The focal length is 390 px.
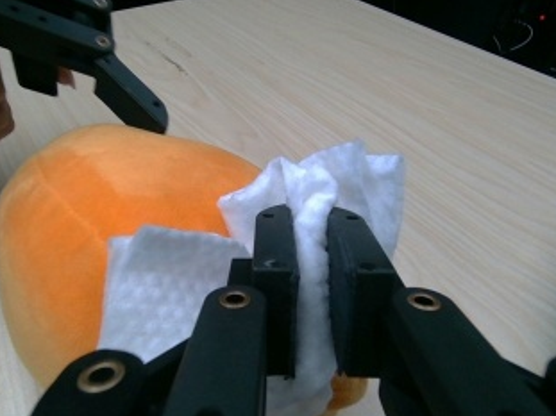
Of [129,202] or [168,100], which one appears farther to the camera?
[168,100]

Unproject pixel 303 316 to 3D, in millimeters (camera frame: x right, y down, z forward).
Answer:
(5, 24, 86)

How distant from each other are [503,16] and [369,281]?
186.0 centimetres

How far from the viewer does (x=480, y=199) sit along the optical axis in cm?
28.5

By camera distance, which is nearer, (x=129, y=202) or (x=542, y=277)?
(x=129, y=202)

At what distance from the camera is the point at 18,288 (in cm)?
11.9

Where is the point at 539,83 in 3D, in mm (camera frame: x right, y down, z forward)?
(285, -137, 430)

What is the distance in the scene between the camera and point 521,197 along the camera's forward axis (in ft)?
0.947

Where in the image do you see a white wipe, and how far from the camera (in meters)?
(317, 227), 0.098 meters

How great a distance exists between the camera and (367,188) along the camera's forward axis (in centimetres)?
12.7

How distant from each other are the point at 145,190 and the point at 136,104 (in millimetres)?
77

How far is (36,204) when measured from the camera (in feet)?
0.355

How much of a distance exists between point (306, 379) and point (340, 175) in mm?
64

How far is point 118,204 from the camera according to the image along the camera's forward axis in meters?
0.098

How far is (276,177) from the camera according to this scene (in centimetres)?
11.2

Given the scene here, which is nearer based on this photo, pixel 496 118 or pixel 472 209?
pixel 472 209

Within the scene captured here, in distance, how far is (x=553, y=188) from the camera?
0.299m

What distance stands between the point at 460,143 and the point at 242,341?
0.330 m
